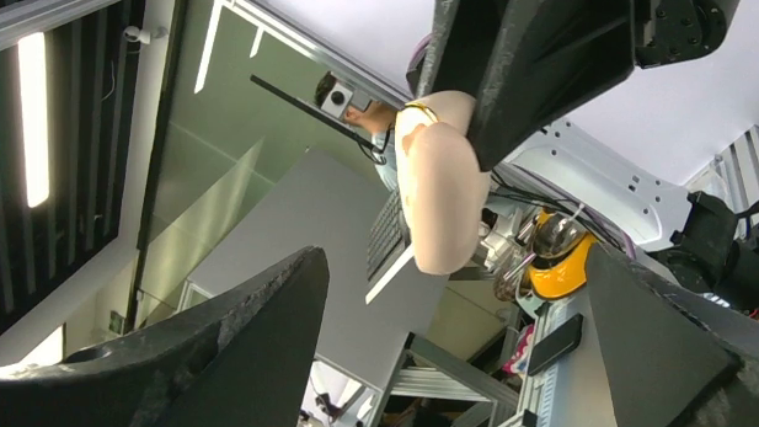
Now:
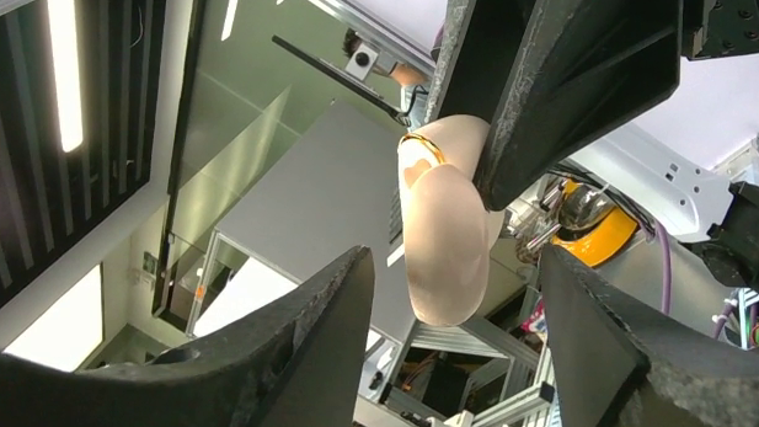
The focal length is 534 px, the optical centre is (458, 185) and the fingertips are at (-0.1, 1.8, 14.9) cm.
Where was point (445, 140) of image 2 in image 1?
[439, 107]
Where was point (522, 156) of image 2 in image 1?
[506, 122]
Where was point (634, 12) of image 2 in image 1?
[592, 7]
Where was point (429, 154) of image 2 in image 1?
[426, 118]
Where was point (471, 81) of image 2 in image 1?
[457, 73]
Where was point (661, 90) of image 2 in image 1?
[620, 71]
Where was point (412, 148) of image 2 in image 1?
[410, 115]
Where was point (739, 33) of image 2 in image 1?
[683, 39]
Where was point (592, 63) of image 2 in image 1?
[561, 44]
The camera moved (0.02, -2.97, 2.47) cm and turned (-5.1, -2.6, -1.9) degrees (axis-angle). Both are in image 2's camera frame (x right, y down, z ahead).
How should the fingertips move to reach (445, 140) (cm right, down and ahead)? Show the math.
In image 1: (439, 107)
Lens distortion: small
Corrected for the turn = (439, 107) rotated by (5.1, 2.6, 1.9) degrees = (467, 58)
Parallax in y = 58 − 140 = -82 px
Pixels from centre = 58 − 185 = -127 px
Depth = (focal length × move down − pixels from centre × move ahead) ÷ parallax = (534 × (-2.97) − (-127) × 2.47) ÷ (-82) = (-1585.98 − (-313.69)) ÷ (-82) = -1272.29 ÷ (-82) = 15.5 cm
Right of the camera = (x − centre x) × depth ÷ focal length = (445 − 458) × 15.5 ÷ 534 = -0.4 cm
Down from the camera = (y − centre y) × depth ÷ focal length = (140 − 185) × 15.5 ÷ 534 = -1.3 cm
Offset = (right, down, depth) − fingertips = (-0.4, -1.3, 15.5) − (-0.1, 1.8, 14.9) = (-0.3, -3.1, 0.6) cm
Would the fingertips close on that exact spot? no
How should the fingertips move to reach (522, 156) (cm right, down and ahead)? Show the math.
In image 1: (506, 122)
Lens distortion: small
Corrected for the turn = (506, 122) rotated by (5.1, 2.6, 1.9) degrees = (534, 75)
Parallax in y = 75 − 156 = -81 px
Pixels from centre = 75 − 185 = -110 px
Depth = (focal length × move down − pixels from centre × move ahead) ÷ parallax = (534 × (-2.97) − (-110) × 2.47) ÷ (-81) = (-1585.98 − (-271.7)) ÷ (-81) = -1314.28 ÷ (-81) = 16.2 cm
Right of the camera = (x − centre x) × depth ÷ focal length = (522 − 458) × 16.2 ÷ 534 = 1.9 cm
Down from the camera = (y − centre y) × depth ÷ focal length = (156 − 185) × 16.2 ÷ 534 = -0.9 cm
Offset = (right, down, depth) − fingertips = (1.9, -0.9, 16.2) − (-0.1, 1.8, 14.9) = (2.0, -2.7, 1.3) cm
Would the fingertips close on that exact spot? no
